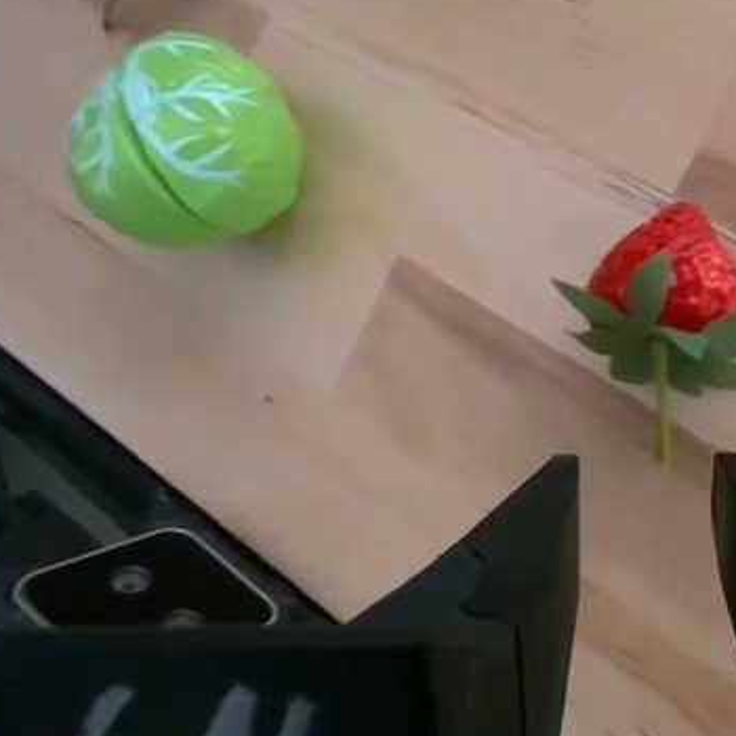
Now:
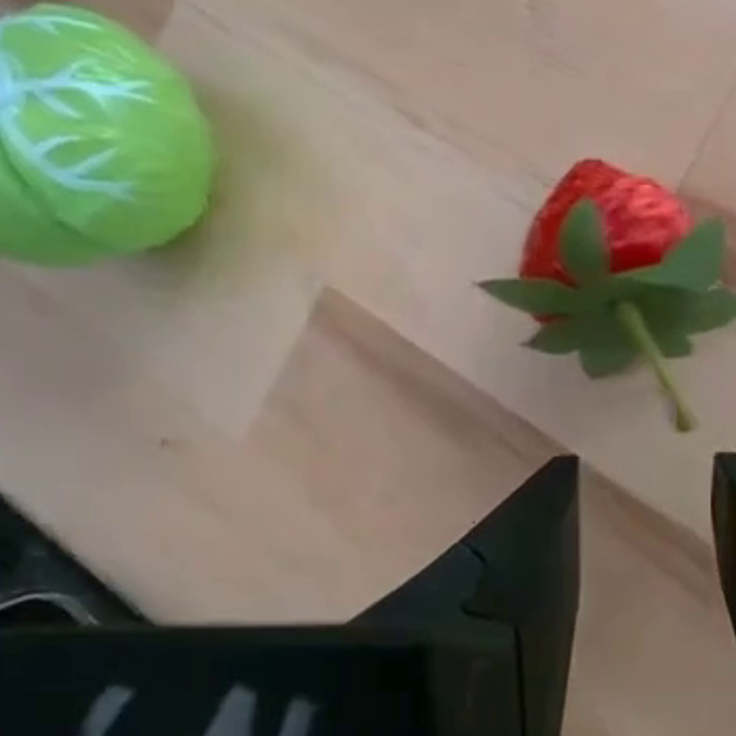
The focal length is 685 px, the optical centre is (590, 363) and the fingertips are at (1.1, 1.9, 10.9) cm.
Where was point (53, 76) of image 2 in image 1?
[180, 88]
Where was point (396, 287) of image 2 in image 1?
[459, 253]
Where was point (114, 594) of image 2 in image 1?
[229, 532]
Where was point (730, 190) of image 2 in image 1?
out of view
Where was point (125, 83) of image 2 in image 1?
[234, 90]
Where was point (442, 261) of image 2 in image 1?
[500, 229]
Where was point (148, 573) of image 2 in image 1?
[255, 510]
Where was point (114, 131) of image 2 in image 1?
[227, 130]
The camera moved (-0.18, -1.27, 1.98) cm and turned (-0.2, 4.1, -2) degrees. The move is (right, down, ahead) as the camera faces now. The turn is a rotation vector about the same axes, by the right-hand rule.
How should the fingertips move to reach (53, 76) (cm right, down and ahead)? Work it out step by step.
Match in image 1: (180, 88)
Lens distortion: small
With the camera's turn undone = (180, 88) rotated by (0.2, -4.1, 2) degrees = (120, 56)
Disparity in x = 120 − 53 = 67 px
Pixels from centre = 120 − 590 = -470 px
Depth = (focal length × move right − pixels from centre × move ahead) / disparity = (685 × (-0.18) − (-470) × 1.98) / 67 = (-123.3 − (-930.6)) / 67 = 807.3 / 67 = 12.0 cm
Right of the camera = (x − centre x) × depth / focal length = (53 − 590) × 12.0 / 685 = -9.4 cm
Down from the camera = (y − centre y) × depth / focal length = (76 − 363) × 12.0 / 685 = -5.0 cm
From the fingertips = (right, down, depth) − fingertips = (-9.4, -5.0, 12.0) − (1.1, 1.9, 10.9) = (-10.5, -6.9, 1.1) cm
Between the fingers? no
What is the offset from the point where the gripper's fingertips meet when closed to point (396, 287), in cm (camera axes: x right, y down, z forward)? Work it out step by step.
Match in image 1: (459, 253)
Lens distortion: small
With the camera's turn undone = (459, 253) rotated by (0.2, -4.1, 2) degrees = (411, 243)
Disparity in y = 243 − 287 = -44 px
Pixels from centre = 243 − 363 = -120 px
Depth = (focal length × move down − pixels from centre × move ahead) / disparity = (685 × (-1.27) − (-120) × 1.98) / (-44) = (-869.95 − (-237.6)) / (-44) = -632.35 / (-44) = 14.4 cm
Right of the camera = (x − centre x) × depth / focal length = (396 − 590) × 14.4 / 685 = -4.1 cm
Down from the camera = (y − centre y) × depth / focal length = (287 − 363) × 14.4 / 685 = -1.6 cm
From the fingertips = (right, down, depth) − fingertips = (-4.1, -1.6, 14.4) − (1.1, 1.9, 10.9) = (-5.2, -3.5, 3.5) cm
Between the fingers? no
